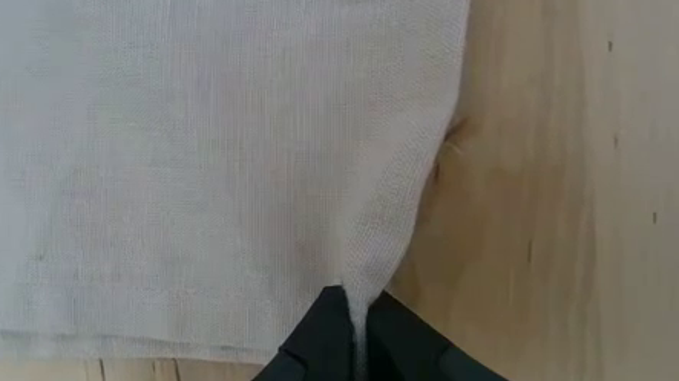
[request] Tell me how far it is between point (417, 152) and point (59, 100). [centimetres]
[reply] 8.9
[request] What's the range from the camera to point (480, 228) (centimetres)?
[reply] 10.9
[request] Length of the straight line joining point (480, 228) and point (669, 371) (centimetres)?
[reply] 4.8
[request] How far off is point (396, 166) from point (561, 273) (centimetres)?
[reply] 4.1
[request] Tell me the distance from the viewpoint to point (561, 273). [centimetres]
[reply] 10.7
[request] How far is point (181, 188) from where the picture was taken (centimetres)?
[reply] 11.7
